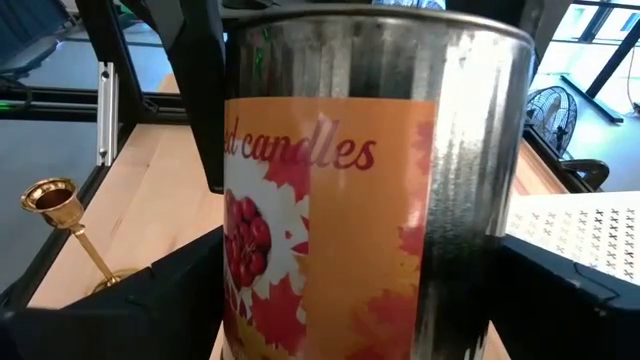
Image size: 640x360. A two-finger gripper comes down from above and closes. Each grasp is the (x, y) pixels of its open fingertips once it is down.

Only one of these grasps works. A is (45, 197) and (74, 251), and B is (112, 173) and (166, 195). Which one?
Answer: A

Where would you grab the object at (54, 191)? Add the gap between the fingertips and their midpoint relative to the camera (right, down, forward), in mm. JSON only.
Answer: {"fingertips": [[26, 235], [104, 206]], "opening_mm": 50, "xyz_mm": [-194, 30, 240]}

